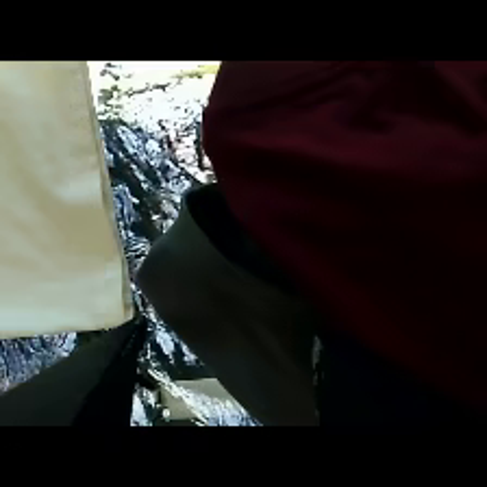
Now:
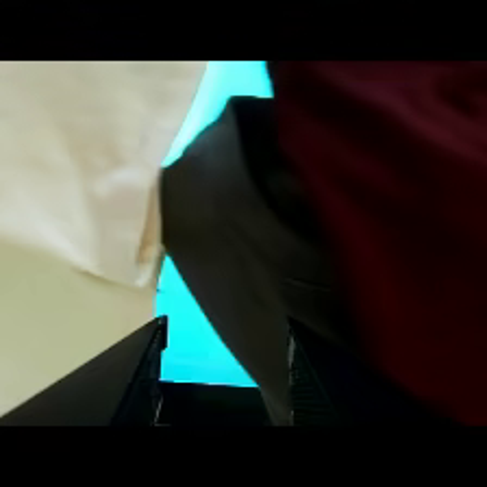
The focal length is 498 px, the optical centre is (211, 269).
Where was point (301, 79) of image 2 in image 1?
[234, 143]
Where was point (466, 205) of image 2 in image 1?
[431, 210]
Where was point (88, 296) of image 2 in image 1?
hidden
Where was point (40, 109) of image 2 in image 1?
[55, 236]
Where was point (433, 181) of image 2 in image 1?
[386, 196]
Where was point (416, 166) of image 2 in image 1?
[362, 186]
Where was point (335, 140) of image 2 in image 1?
[277, 185]
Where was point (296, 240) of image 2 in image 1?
[285, 292]
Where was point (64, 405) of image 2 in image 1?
on the gripper
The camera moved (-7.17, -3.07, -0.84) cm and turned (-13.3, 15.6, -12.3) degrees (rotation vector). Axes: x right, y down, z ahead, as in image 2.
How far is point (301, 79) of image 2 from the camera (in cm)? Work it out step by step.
Same point in image 1: (234, 143)
Lens distortion: small
Without the rotation = (234, 143) rotated by (13.3, -15.6, 12.3) degrees = (136, 0)
Parallax in x = 136 − 301 = -165 px
Pixels from centre = 136 − 211 = -75 px
Depth = (focal length × move right − pixels from centre × move ahead) ÷ parallax = (498 × (-7.17) − (-75) × (-0.84)) ÷ (-165) = (-3570.66 − 63) ÷ (-165) = -3633.66 ÷ (-165) = 22.0 cm
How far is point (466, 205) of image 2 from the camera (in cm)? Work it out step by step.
Same point in image 1: (431, 210)
Lens distortion: small
Without the rotation = (431, 210) rotated by (13.3, -15.6, 12.3) degrees = (309, 131)
Parallax in x = 309 − 466 = -157 px
Pixels from centre = 309 − 211 = 98 px
Depth = (focal length × move right − pixels from centre × move ahead) ÷ parallax = (498 × (-7.17) − 98 × (-0.84)) ÷ (-157) = (-3570.66 − (-82.32)) ÷ (-157) = -3488.34 ÷ (-157) = 22.2 cm
